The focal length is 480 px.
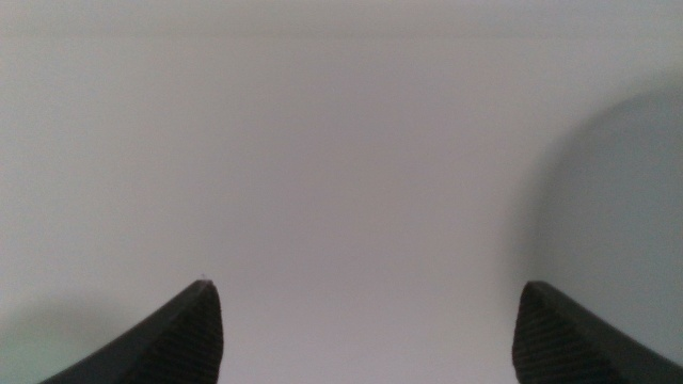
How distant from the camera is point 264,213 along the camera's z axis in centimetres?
32.1

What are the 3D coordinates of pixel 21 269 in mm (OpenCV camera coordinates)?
(-212, 51, 329)

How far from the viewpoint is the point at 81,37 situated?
35.7 centimetres

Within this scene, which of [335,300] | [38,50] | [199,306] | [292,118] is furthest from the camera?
[38,50]

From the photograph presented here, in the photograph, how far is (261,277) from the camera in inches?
12.35

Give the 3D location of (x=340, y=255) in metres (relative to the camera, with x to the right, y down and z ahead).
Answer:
(0.004, 0.040, 0.312)

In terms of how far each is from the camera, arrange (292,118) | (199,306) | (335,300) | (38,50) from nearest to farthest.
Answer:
(199,306) < (335,300) < (292,118) < (38,50)

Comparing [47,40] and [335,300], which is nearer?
[335,300]

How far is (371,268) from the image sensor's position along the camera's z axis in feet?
1.014

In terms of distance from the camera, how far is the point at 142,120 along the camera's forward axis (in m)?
0.342

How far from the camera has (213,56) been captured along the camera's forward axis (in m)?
0.344

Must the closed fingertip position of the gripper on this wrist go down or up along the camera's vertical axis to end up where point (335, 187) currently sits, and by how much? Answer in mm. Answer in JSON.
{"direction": "up", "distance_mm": 37}

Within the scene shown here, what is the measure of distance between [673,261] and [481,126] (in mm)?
142

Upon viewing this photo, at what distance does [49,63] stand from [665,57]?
1.405ft

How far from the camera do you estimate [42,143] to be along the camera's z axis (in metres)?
0.346

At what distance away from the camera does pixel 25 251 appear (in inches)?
13.04

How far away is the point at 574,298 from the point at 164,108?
0.976 feet

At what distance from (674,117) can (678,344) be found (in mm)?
141

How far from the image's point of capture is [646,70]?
316 mm

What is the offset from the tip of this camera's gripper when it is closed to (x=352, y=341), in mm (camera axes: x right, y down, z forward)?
(4, 60, 184)

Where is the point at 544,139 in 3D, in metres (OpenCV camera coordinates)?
(0.137, -0.036, 0.315)

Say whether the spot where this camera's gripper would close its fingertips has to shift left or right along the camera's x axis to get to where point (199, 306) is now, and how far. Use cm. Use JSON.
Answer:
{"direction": "left", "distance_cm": 3.6}

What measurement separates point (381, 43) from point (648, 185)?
194mm

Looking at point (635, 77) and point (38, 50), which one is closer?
point (635, 77)

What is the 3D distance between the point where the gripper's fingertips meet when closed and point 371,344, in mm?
193

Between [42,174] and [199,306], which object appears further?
[42,174]

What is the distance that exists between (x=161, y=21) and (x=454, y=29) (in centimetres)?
20.5
